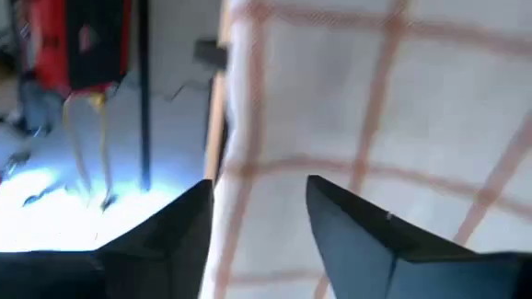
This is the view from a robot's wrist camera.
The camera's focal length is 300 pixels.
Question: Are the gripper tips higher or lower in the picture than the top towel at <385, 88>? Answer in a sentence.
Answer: The gripper tips are lower in the picture.

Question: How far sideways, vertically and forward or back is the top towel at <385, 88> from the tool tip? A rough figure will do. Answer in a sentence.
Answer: 7 cm to the right, 2 cm up and 7 cm forward to get there.

